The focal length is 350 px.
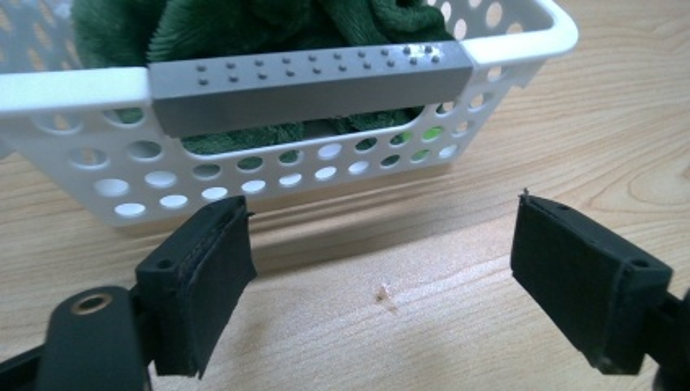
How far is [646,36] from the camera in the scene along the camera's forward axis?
0.273m

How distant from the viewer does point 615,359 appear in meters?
0.068

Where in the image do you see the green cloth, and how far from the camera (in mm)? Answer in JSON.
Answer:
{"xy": [246, 25], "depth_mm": 126}

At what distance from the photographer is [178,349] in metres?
0.066

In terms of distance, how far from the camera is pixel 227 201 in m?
0.092

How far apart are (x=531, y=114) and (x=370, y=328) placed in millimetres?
156

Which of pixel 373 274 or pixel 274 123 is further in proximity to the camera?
pixel 373 274

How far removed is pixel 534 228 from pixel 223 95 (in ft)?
0.264

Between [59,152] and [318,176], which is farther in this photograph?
[318,176]

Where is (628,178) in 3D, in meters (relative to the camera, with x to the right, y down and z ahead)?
(0.150, -0.009, 0.185)

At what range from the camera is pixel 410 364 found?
0.401 feet

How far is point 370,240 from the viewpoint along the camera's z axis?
147mm

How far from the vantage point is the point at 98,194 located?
0.359 ft

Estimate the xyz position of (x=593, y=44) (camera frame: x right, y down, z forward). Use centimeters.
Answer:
(18.0, -11.0, 25.5)

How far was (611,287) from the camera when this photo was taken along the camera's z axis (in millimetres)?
66

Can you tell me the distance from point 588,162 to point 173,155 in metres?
0.199

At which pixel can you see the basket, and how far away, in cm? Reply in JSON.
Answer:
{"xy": [100, 186], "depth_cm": 10.9}

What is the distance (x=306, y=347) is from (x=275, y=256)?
36mm

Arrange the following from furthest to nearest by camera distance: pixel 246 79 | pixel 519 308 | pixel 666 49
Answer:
pixel 666 49 → pixel 519 308 → pixel 246 79
